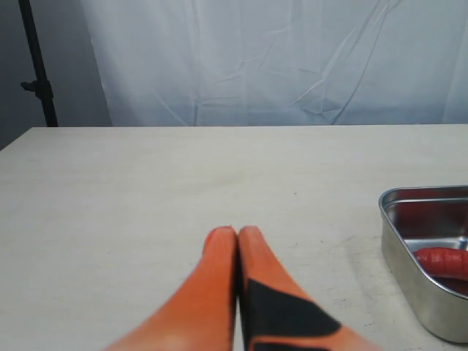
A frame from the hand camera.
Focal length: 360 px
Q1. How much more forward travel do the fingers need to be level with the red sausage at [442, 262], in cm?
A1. About 18.9 cm, forward only.

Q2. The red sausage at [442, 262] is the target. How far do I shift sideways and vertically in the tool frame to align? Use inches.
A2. You'd move 7.8 in to the right and 5.6 in down.

